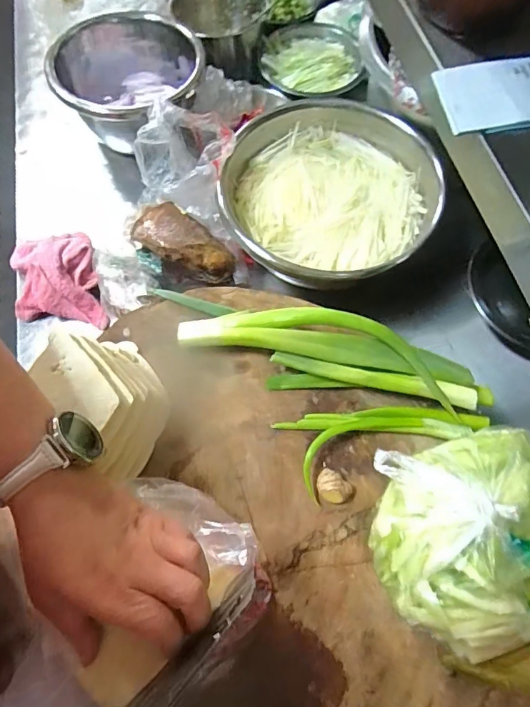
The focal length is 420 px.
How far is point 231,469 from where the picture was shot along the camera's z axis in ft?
1.24

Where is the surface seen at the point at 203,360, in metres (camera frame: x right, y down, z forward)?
(-0.060, 0.007, 0.415)

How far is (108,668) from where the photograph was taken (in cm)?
27.4

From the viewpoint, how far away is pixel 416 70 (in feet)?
1.58

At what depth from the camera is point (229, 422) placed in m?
0.39

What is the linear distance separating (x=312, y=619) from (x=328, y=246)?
0.38m

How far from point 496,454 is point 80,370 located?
1.054ft

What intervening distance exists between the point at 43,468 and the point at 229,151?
0.41 metres

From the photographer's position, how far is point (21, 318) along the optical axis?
0.53 meters

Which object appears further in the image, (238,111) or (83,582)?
(238,111)

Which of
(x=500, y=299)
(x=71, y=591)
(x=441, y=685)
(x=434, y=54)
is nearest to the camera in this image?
(x=71, y=591)

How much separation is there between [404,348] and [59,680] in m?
0.35

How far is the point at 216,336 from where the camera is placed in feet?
1.30

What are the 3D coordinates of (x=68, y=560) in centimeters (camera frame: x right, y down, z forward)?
(-11.3, 12.0, 24.4)

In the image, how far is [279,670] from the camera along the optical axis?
322 millimetres

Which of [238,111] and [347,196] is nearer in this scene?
[347,196]

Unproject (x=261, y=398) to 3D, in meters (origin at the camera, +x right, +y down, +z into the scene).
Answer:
(-0.004, 0.042, 0.395)

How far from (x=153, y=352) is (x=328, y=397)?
175mm

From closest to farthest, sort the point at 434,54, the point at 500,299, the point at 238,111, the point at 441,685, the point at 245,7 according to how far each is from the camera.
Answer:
the point at 441,685, the point at 434,54, the point at 500,299, the point at 238,111, the point at 245,7

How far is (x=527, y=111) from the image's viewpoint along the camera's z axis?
0.38 metres

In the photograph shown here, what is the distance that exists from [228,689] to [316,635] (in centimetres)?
7.7

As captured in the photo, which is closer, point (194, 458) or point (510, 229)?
point (194, 458)

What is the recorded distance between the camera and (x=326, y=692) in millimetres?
313
